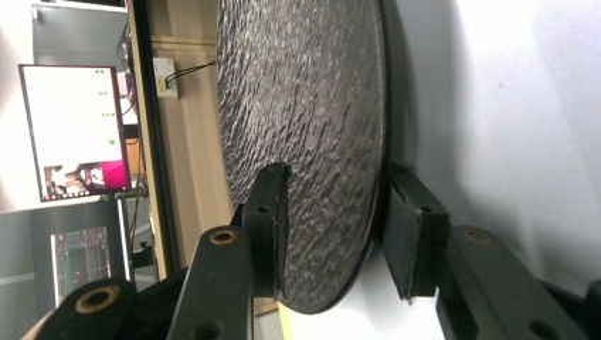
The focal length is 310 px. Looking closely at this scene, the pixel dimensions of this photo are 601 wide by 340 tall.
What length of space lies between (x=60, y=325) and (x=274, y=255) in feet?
0.135

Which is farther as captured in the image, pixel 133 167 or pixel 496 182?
pixel 133 167

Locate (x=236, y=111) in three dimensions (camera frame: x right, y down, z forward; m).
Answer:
(-0.050, -0.045, 0.237)

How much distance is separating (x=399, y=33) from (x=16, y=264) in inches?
73.22

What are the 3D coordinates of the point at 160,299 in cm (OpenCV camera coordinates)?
(-2.9, 2.7, 6.3)

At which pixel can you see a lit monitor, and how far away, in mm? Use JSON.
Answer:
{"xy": [74, 131], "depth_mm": 1361}

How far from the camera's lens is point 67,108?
4.442 ft

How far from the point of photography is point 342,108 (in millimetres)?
105

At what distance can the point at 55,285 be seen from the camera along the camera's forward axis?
1.254m

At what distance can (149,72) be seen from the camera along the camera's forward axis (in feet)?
3.150

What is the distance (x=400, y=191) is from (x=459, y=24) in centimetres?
4.8

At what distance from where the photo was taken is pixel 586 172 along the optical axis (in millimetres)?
61

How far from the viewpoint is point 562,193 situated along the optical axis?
65 millimetres

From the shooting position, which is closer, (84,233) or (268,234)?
(268,234)

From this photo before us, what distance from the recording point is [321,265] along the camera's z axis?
0.408ft

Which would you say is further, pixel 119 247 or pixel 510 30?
pixel 119 247

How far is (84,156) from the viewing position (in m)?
1.374

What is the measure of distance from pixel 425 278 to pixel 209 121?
4.294 feet
